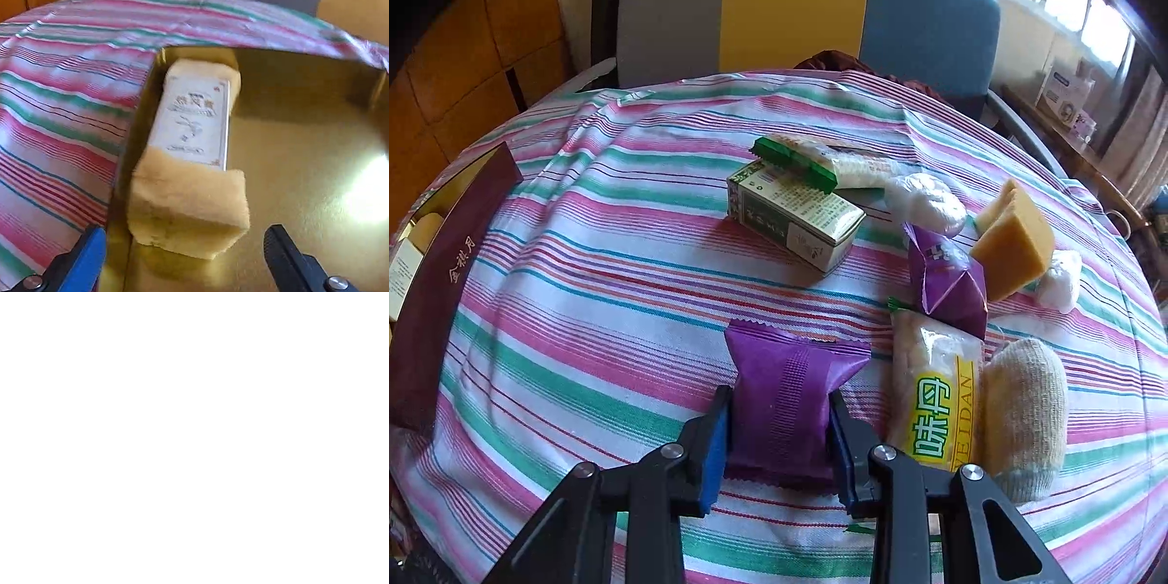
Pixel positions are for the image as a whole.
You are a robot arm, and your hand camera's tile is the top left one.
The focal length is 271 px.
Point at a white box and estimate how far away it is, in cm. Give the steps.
Position in the image: (197, 120)
Edges: (156, 114), (227, 125)
Span in pixels = sqrt((227 - 156)^2 + (125 - 114)^2) = 72 px
Actual span ≈ 5.1 cm
Depth = focal length * actual span / span in pixels = 271 * 5.1 / 72 = 19.2 cm
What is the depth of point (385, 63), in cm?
34.5
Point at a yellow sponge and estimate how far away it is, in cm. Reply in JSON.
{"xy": [190, 208], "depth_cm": 12.8}
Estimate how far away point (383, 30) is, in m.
0.69
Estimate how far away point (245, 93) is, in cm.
28.9
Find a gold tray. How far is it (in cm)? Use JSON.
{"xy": [344, 182], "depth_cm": 21.3}
